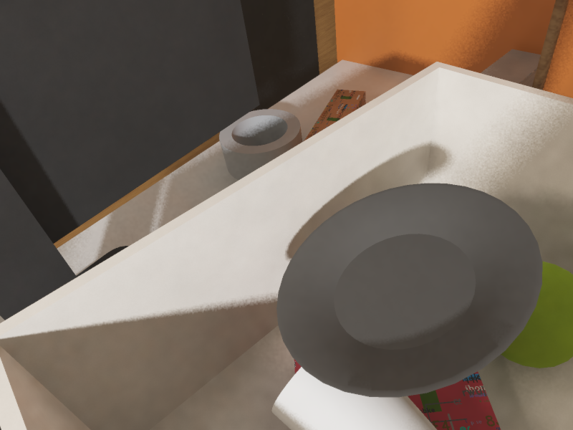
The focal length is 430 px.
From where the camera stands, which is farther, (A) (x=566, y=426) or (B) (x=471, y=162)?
(B) (x=471, y=162)

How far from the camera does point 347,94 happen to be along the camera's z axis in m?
0.64

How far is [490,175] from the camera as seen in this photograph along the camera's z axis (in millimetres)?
401

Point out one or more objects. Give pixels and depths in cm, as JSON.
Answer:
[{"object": "plate", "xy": [410, 290], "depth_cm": 26.2}]

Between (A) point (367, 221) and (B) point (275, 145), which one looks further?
(B) point (275, 145)

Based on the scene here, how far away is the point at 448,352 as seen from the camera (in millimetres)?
215

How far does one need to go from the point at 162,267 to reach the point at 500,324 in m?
0.20

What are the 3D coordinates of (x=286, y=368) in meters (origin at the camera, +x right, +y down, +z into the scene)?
(0.000, 0.132, 0.372)

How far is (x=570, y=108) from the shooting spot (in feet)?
1.04

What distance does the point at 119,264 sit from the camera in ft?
0.83

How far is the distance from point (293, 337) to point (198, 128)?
0.24m

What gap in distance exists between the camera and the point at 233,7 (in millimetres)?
398

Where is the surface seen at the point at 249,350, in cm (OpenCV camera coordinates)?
(-3.3, 12.2, 38.8)

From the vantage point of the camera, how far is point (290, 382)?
0.25 metres

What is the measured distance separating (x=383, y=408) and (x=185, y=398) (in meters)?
0.19

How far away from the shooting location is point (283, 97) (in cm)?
200.5

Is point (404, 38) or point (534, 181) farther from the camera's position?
point (404, 38)

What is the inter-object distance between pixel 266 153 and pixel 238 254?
24.5 centimetres
